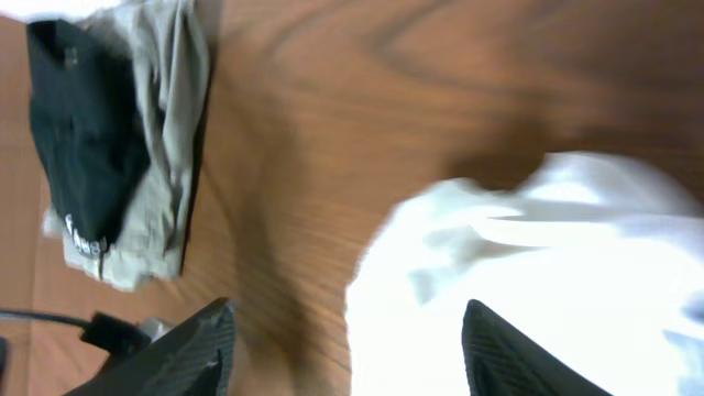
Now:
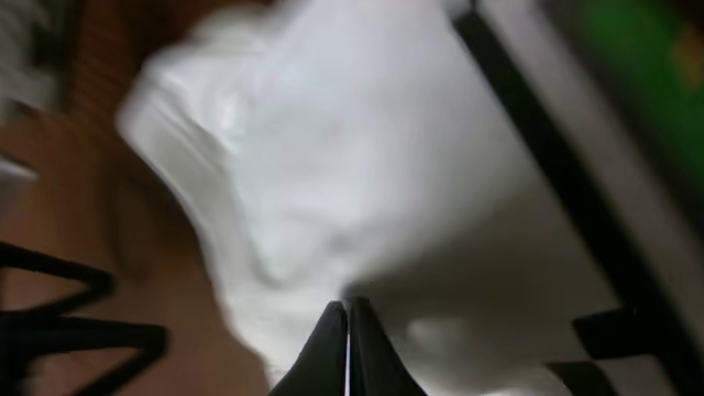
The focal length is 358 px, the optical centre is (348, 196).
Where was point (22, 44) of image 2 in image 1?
[163, 239]
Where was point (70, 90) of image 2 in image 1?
[188, 263]
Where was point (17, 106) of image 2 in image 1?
[149, 275]
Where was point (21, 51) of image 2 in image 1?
[162, 243]
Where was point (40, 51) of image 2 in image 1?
[173, 241]
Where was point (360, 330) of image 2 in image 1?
on the gripper
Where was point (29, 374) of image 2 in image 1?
out of view
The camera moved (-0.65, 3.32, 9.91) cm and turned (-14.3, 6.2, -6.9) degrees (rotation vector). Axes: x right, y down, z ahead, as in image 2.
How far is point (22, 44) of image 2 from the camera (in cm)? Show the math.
Same point in image 1: (163, 239)
Lens distortion: small
With the camera's turn undone = (163, 239) rotated by (14.3, -6.2, 6.9) degrees = (110, 122)
Shift in x = 110 − 22 = 88 px
Pixels from centre = 110 − 348 = -238 px
Depth = (focal length × move right − pixels from centre × move ahead) / shift = (358 × (-0.65) − (-238) × 9.91) / 88 = (-232.7 − (-2358.58)) / 88 = 2125.88 / 88 = 24.2 cm
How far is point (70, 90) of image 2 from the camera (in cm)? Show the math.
Same point in image 1: (188, 263)
Lens distortion: small
With the camera's turn undone = (188, 263) rotated by (14.3, -6.2, 6.9) degrees = (139, 151)
Shift in x = 139 − 70 = 69 px
Pixels from centre = 139 − 348 = -209 px
Depth = (focal length × move right − pixels from centre × move ahead) / shift = (358 × (-0.65) − (-209) × 9.91) / 69 = (-232.7 − (-2071.19)) / 69 = 1838.49 / 69 = 26.6 cm
